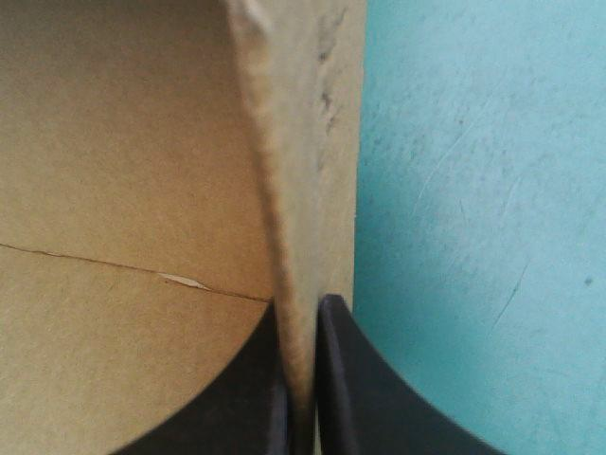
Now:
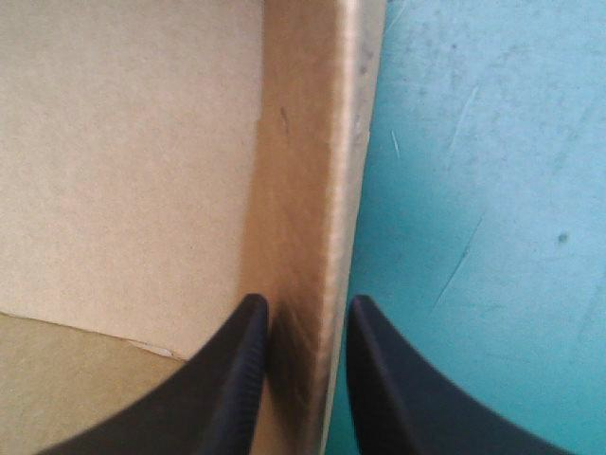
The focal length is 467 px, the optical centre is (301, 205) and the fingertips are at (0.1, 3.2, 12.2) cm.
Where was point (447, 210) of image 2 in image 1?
[502, 258]
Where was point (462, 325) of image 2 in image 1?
[515, 344]
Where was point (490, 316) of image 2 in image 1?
[536, 338]
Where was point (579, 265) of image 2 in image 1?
[603, 302]
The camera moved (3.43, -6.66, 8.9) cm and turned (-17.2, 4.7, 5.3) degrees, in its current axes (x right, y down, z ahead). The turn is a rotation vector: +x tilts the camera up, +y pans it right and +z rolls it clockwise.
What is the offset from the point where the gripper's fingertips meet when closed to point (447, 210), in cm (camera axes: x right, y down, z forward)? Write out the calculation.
Same point in image 1: (502, 258)
Lens distortion: small
Without the rotation = (502, 258) rotated by (17.2, -4.7, -5.3) degrees = (458, 100)
Parallax in y = 100 - 210 = -110 px
Pixels from centre = 100 - 205 = -105 px
Depth = (focal length * move down - pixels from centre * move ahead) / parallax = (467 * (-6.66) - (-105) * 8.9) / (-110) = (-3110.22 - (-934.5)) / (-110) = -2175.72 / (-110) = 19.8 cm
Right of the camera = (x - centre x) * depth / focal length = (447 - 301) * 19.8 / 467 = 6.2 cm
Down from the camera = (y - centre y) * depth / focal length = (210 - 205) * 19.8 / 467 = 0.2 cm
Offset = (right, down, depth) - fingertips = (6.2, 0.2, 19.8) - (0.1, 3.2, 12.2) = (6.1, -3.0, 7.6) cm
Would closing now pinch that exact spot? no
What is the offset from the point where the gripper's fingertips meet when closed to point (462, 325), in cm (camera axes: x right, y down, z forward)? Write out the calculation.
Same point in image 1: (515, 344)
Lens distortion: small
Without the rotation = (515, 344) rotated by (17.2, -4.7, -5.3) degrees = (468, 181)
Parallax in y = 181 - 325 = -144 px
Pixels from centre = 181 - 205 = -24 px
Depth = (focal length * move down - pixels from centre * move ahead) / parallax = (467 * (-6.66) - (-24) * 8.9) / (-144) = (-3110.22 - (-213.6)) / (-144) = -2896.62 / (-144) = 20.1 cm
Right of the camera = (x - centre x) * depth / focal length = (462 - 301) * 20.1 / 467 = 6.9 cm
Down from the camera = (y - centre y) * depth / focal length = (325 - 205) * 20.1 / 467 = 5.2 cm
Offset = (right, down, depth) - fingertips = (6.9, 5.2, 20.1) - (0.1, 3.2, 12.2) = (6.8, 2.0, 7.9) cm
Would closing now pinch that exact spot? no
